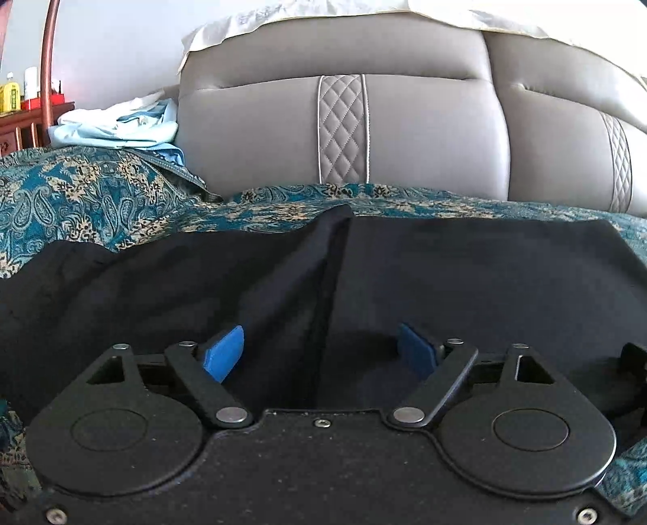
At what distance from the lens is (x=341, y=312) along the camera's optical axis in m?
0.172

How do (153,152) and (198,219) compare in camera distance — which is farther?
(153,152)

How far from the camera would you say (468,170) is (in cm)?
48.2

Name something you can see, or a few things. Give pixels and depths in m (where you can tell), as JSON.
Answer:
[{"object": "wooden shelf", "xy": [24, 121]}, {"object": "raised fold ridge", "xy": [326, 250], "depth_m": 0.230}]

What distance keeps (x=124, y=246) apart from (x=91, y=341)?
0.239 m

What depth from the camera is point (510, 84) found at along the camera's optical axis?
0.472 m

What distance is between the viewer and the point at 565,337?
13.7 cm

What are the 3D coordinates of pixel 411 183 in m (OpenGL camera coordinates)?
(0.155, 0.123, -0.495)

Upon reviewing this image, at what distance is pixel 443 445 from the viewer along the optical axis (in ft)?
0.156

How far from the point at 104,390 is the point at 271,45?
2.082ft

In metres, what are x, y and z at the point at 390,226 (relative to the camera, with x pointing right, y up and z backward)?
(0.059, 0.024, -0.254)

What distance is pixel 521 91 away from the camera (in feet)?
1.514

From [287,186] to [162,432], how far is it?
48.8cm

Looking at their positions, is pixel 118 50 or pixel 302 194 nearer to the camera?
pixel 302 194

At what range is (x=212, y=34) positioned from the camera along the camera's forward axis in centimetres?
50.7

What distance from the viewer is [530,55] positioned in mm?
435

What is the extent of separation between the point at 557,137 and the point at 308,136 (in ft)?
1.664

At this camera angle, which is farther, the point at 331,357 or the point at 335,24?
the point at 335,24
